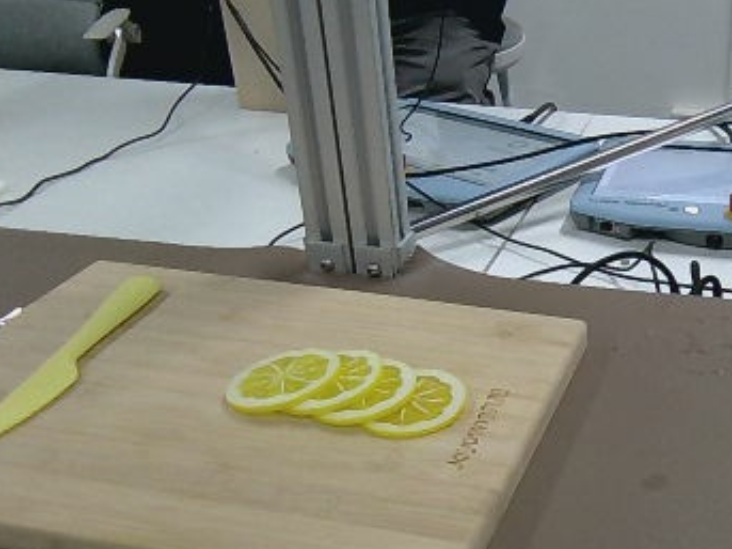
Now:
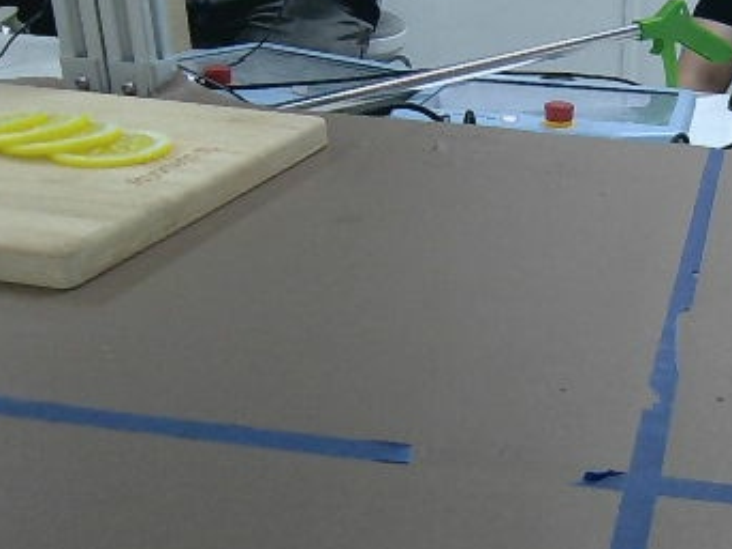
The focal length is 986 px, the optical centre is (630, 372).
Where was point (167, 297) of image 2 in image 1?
out of view
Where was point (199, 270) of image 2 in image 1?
out of view
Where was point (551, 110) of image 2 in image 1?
out of view
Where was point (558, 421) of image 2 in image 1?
out of view
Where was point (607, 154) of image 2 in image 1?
out of view
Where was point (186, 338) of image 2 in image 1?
out of view
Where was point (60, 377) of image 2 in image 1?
out of view
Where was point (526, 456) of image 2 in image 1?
out of view
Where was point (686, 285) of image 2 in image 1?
out of view
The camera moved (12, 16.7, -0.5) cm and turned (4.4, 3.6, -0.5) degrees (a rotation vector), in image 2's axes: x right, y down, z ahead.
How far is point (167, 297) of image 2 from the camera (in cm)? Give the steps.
In image 1: out of view, so can't triangulate
Depth ~ 39.1 cm
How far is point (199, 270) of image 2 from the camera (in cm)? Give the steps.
In image 1: out of view, so can't triangulate
Depth ~ 41.7 cm
